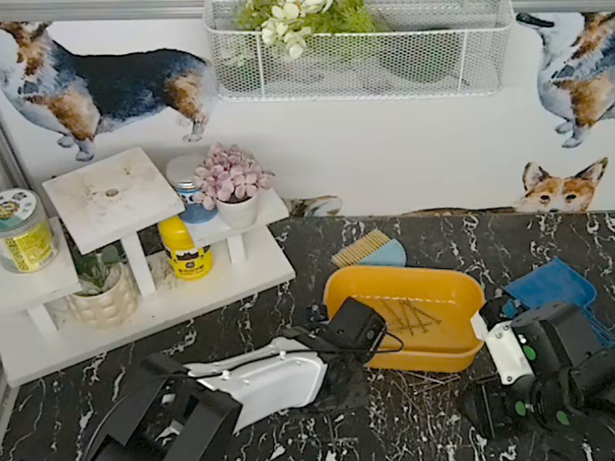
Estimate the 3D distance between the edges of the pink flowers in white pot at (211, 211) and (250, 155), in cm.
9.5
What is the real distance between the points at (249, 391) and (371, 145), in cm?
65.4
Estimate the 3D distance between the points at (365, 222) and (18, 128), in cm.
59.6
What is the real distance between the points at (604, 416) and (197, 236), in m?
0.635
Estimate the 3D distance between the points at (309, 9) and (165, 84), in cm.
35.5
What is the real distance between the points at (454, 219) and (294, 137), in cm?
32.8
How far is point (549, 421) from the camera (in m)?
0.671
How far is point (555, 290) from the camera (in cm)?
114.6
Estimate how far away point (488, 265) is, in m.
1.178
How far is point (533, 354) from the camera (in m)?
0.646
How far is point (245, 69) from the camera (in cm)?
89.3
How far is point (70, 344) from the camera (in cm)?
106.2
